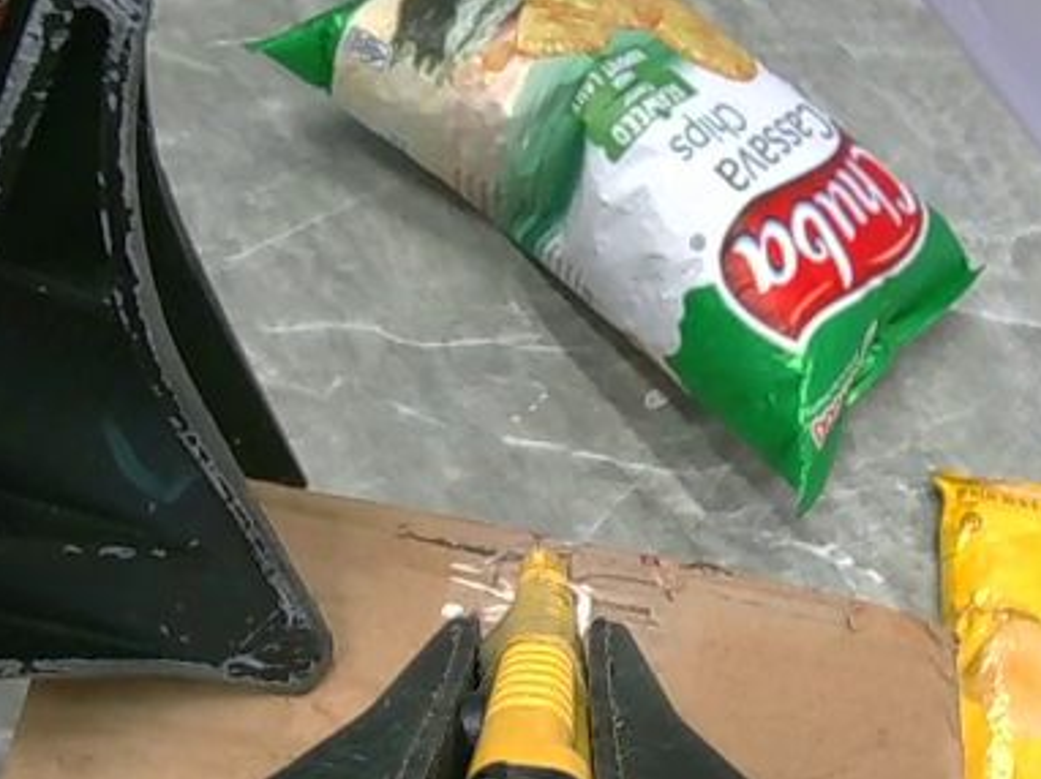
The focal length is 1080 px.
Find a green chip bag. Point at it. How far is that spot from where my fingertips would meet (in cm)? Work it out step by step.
Where the fingertips would meet: pixel (532, 647), depth ≈ 14.9 cm
Green chip bag: pixel (540, 72), depth ≈ 38.0 cm
Forward = object depth - fingertip depth = 38.0 - 14.9 = 23.1 cm
Right of the fingertips ≈ -0.5 cm
Down from the fingertips ≈ -17.6 cm
Total distance = √(forward² + right² + down²) = √(23.1² + (-0.5)² + (-17.6)²) = 29.0 cm
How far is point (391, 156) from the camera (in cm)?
46.1
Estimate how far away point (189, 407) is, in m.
0.16
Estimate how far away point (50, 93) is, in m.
0.12
